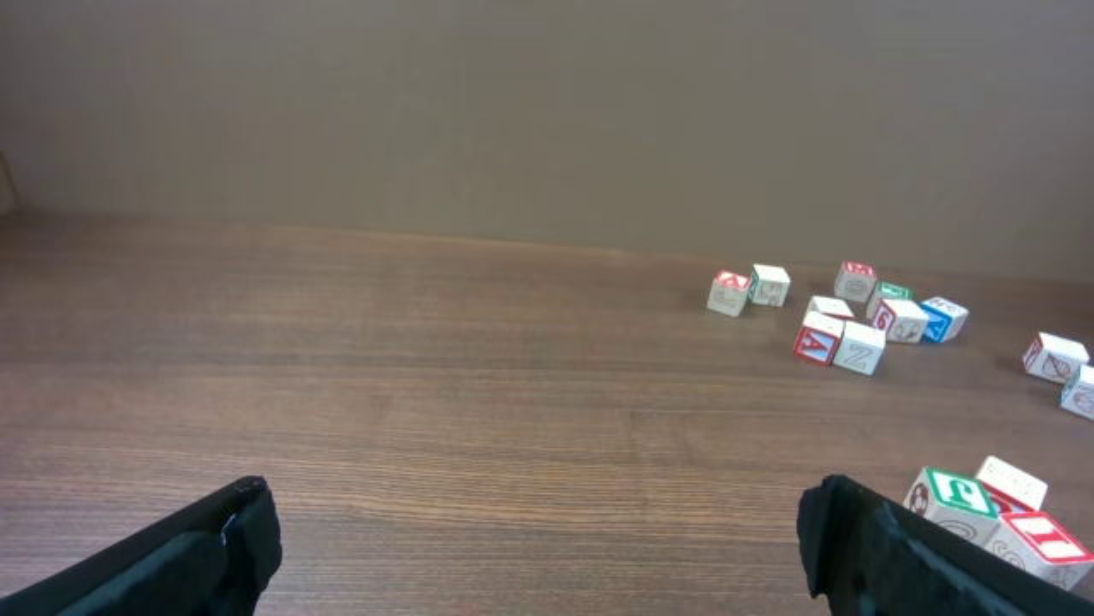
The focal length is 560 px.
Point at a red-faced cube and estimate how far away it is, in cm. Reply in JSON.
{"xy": [823, 327], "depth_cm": 44.9}
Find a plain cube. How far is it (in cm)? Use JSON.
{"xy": [860, 351], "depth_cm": 44.1}
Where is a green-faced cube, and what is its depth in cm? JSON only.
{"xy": [947, 498], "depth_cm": 29.6}
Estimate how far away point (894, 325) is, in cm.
49.1
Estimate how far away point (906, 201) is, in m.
0.600
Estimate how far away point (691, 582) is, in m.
0.270
